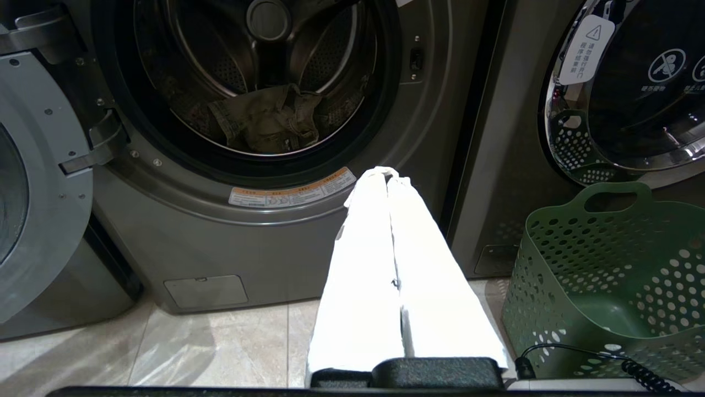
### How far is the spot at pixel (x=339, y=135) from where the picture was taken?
approximately 71.5 cm

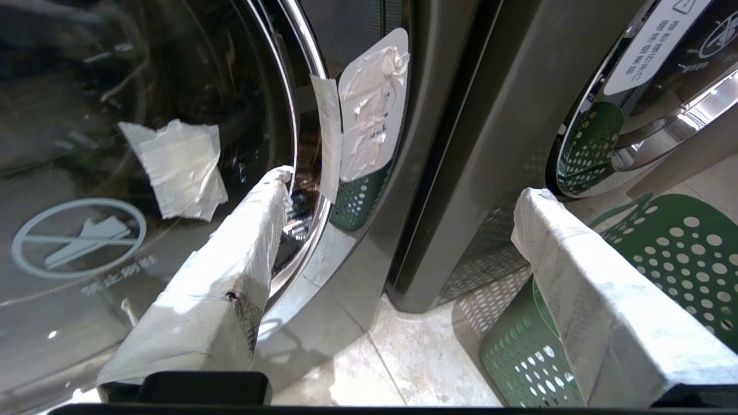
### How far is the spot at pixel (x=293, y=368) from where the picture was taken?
approximately 56.9 cm

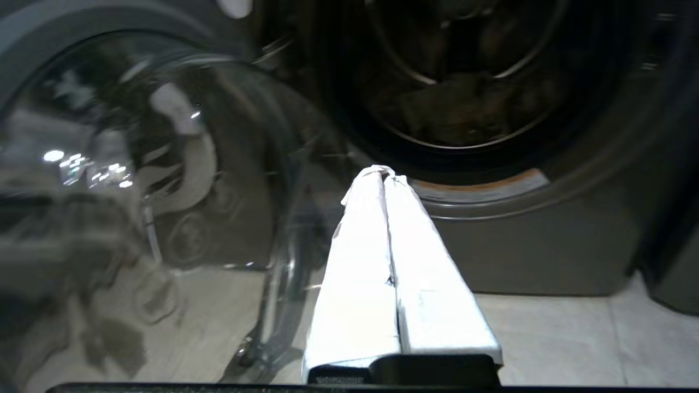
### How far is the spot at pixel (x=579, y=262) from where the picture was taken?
approximately 70.4 cm

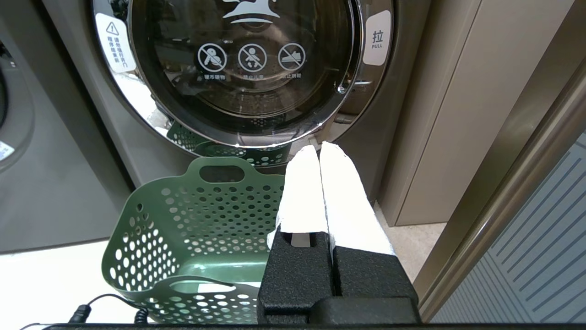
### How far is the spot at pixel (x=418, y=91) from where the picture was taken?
approximately 67.9 cm

